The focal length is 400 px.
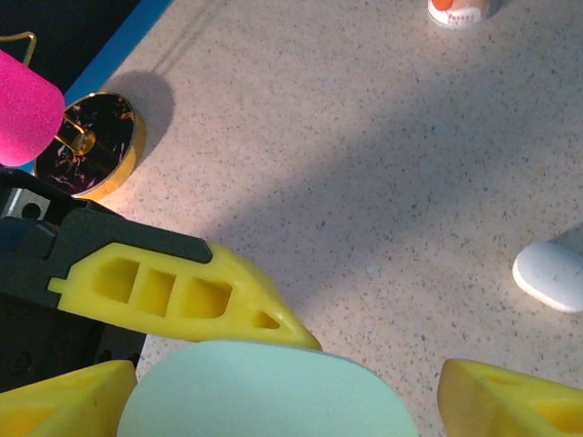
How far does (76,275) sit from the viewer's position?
0.10 meters

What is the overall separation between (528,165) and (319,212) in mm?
190

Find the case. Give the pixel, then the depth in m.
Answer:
(271, 396), 0.074 m

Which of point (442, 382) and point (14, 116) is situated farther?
point (14, 116)

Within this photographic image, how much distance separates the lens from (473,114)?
1.285 feet

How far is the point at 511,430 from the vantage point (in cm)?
6.5

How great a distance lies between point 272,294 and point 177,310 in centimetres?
2.3

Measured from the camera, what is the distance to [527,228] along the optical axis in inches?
13.35

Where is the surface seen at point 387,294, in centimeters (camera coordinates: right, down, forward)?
(8.3, 6.7, 34.9)

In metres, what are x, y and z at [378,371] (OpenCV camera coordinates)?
(0.071, 0.126, 0.327)

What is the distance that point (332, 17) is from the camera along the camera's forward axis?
1.612 feet

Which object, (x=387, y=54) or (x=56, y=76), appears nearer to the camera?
(x=387, y=54)

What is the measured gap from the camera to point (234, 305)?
3.75 inches

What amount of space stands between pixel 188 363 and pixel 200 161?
409 mm

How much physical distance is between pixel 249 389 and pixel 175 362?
1.5cm

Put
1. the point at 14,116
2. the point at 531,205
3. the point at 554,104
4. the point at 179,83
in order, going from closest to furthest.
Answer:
the point at 14,116 → the point at 531,205 → the point at 554,104 → the point at 179,83

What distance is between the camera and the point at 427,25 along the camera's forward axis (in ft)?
1.47

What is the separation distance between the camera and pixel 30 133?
12.55 inches
